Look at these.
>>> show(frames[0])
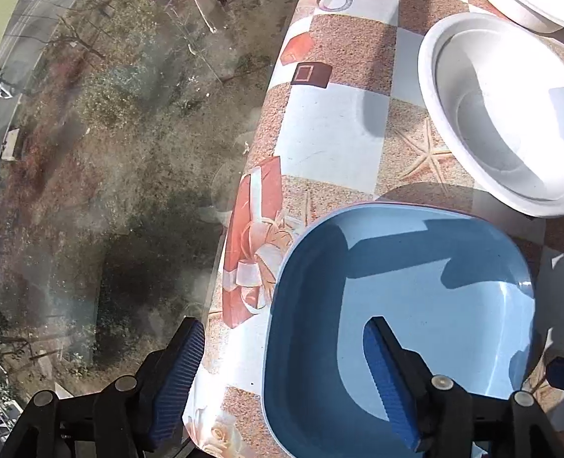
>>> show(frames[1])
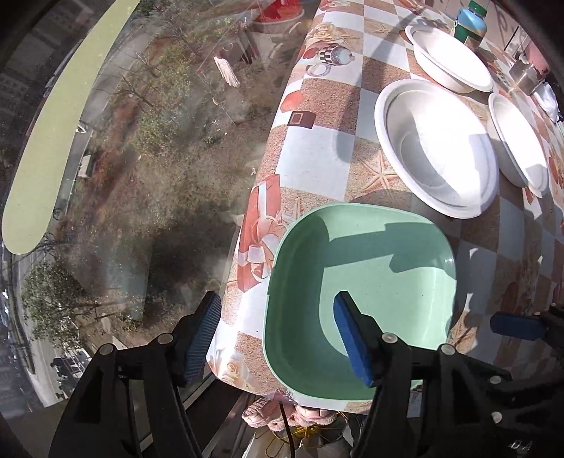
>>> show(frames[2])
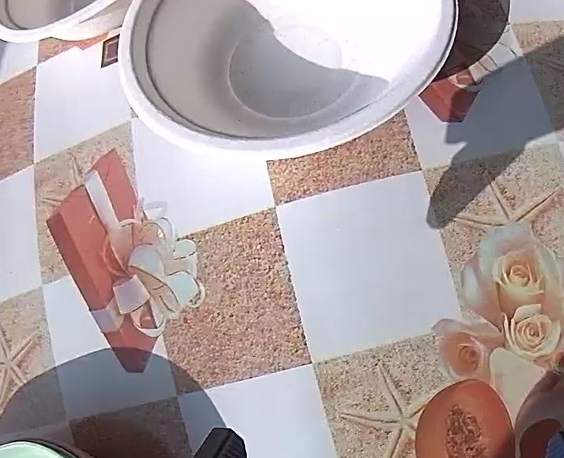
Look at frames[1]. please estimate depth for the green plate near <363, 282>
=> 15.0 centimetres
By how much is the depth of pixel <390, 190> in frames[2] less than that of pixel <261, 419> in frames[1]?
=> 21.0 centimetres
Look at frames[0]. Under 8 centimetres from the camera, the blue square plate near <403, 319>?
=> nope
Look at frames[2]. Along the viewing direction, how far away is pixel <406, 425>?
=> 17.7 centimetres
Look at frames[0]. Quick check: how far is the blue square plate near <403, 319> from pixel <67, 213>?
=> 104.0 centimetres
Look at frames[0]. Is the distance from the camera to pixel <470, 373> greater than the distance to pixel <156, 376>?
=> yep
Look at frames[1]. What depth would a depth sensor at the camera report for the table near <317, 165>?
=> 16.8 centimetres
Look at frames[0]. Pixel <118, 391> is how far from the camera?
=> 6.6 centimetres
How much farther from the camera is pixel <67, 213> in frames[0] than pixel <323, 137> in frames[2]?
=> 66.9 centimetres
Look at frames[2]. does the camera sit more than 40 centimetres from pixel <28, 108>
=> nope
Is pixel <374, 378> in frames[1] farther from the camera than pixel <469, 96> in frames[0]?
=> nope
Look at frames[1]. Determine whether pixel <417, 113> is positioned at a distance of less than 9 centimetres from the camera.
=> nope
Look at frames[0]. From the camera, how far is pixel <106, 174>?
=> 80.8 centimetres
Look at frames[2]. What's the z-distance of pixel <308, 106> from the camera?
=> 21.2 centimetres
